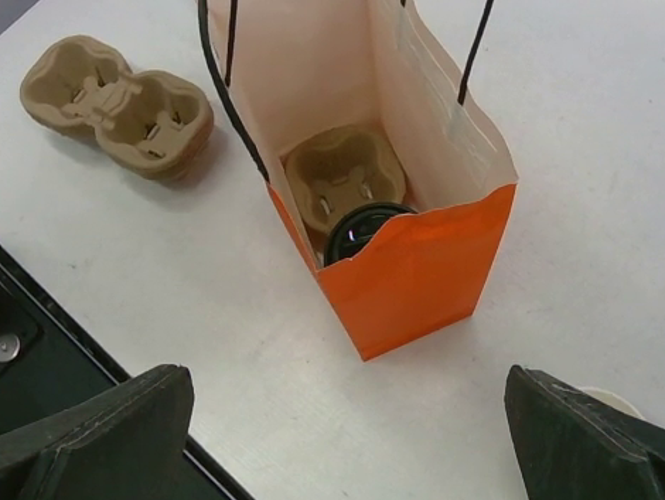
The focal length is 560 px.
Operator: Is the orange bag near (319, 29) within 5 cm of the gripper's line of approach? (yes/no)
Robot: no
Operator: How far does the hand have to reach forward to get level with the orange bag?
Robot: 32.3 cm along the approach axis.
